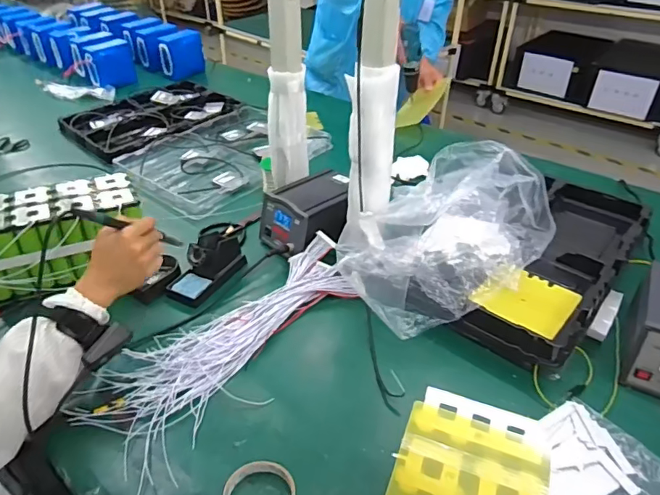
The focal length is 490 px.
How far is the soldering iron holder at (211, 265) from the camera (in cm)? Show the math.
Edges: (233, 225), (191, 307)
Real span ≈ 16.8 cm
Span in the image = √((233 - 191)² + (307 - 225)²) = 92 px
Distance = focal length × real span / span in the image = 490 × 16.8 / 92 = 89.5 cm
